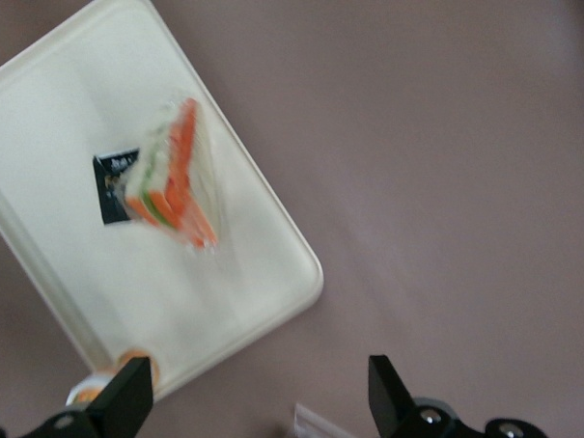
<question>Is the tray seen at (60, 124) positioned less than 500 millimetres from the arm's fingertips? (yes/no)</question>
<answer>yes</answer>
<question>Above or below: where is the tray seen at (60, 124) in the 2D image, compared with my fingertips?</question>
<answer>above</answer>
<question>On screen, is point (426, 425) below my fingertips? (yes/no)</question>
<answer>yes</answer>
